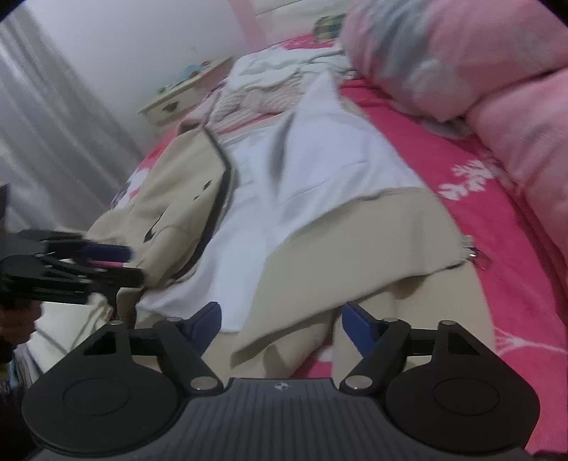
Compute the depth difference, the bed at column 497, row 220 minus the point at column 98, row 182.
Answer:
-996 mm.
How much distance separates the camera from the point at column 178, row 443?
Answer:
36 mm.
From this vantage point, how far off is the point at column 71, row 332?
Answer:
303 mm.
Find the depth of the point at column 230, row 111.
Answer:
608 mm.
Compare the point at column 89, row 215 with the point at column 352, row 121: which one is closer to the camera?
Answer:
The point at column 352, row 121.
